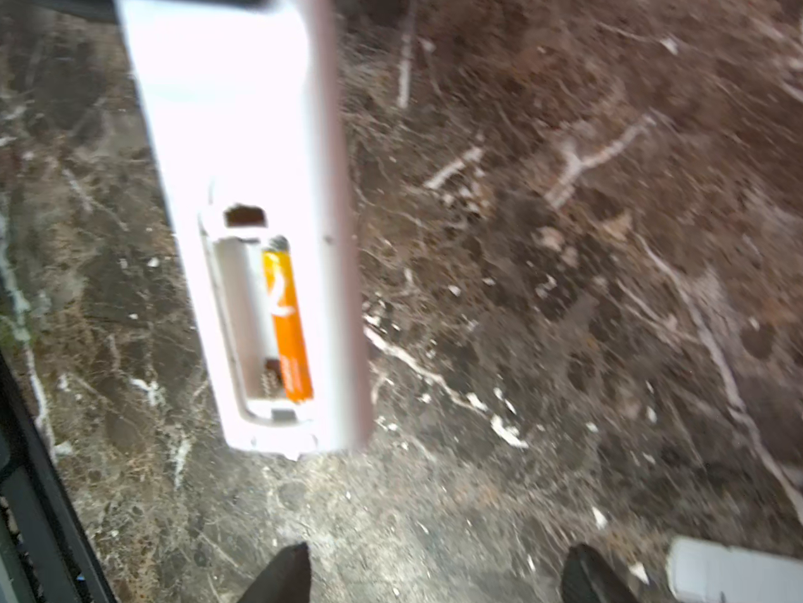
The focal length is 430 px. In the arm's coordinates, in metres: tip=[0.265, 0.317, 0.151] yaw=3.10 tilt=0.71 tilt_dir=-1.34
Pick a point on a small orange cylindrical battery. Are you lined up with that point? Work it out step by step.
Small orange cylindrical battery: pixel (280, 276)
Where the gripper would land if lowered straight down: (486, 486)
Offset right in the picture ≈ -0.041 m
Offset up in the picture ≈ 0.066 m
Picture right, in the arm's axes = (cos(yaw), sin(yaw)) = (cos(3.10), sin(3.10)) = (-0.999, 0.042)
Picture up, in the arm's axes = (-sin(yaw), cos(yaw)) = (-0.042, -0.999)
Move = offset right * picture right + offset up * picture up = -0.041 * (-0.999, 0.042) + 0.066 * (-0.042, -0.999) = (0.038, -0.068) m
Target = tip + move = (0.265, 0.317) + (0.038, -0.068) = (0.303, 0.249) m
Distance to move = sqrt(0.038^2 + (-0.068)^2) = 0.078 m
Lined up (within 0.02 m)? 0.078 >= 0.02, so no
